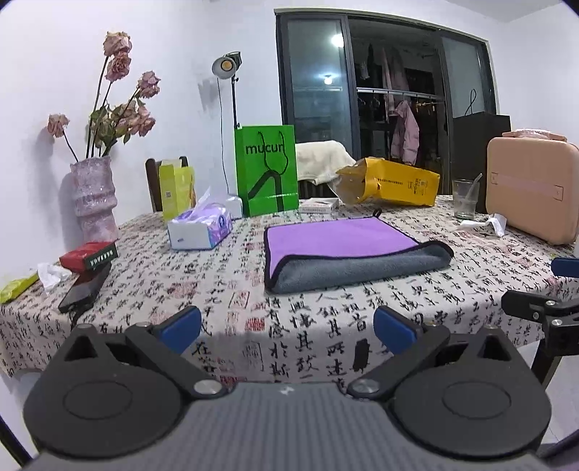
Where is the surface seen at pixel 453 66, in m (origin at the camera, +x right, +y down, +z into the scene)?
(1.744, -1.827, 1.984)

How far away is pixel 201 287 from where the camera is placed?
1.238 ft

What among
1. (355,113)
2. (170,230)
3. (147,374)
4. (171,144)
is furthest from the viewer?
(355,113)

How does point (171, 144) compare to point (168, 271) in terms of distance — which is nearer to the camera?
point (168, 271)

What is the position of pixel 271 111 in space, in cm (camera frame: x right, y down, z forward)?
(-13.8, -109.5, 209.6)

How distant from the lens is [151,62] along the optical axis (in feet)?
3.25

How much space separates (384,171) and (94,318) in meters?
0.75

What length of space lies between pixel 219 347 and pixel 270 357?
0.192 ft

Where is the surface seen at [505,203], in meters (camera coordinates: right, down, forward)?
(0.574, -0.098, 0.535)

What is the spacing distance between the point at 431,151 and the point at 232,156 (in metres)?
3.13

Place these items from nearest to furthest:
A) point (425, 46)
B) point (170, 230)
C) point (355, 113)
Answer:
1. point (170, 230)
2. point (355, 113)
3. point (425, 46)

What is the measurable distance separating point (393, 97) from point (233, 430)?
3.79m

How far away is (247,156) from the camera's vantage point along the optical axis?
76.0 centimetres

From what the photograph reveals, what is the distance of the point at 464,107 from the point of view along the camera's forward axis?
2.11 m

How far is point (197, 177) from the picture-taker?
168.8cm

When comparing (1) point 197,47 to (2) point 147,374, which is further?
(1) point 197,47

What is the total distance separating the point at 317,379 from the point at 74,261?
507 mm

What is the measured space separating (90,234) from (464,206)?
40.69 inches

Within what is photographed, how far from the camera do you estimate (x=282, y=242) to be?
537mm

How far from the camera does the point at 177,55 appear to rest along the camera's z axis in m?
1.28

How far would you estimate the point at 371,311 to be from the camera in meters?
0.29

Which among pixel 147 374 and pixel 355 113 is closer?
pixel 147 374

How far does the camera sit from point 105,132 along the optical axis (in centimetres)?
54.8
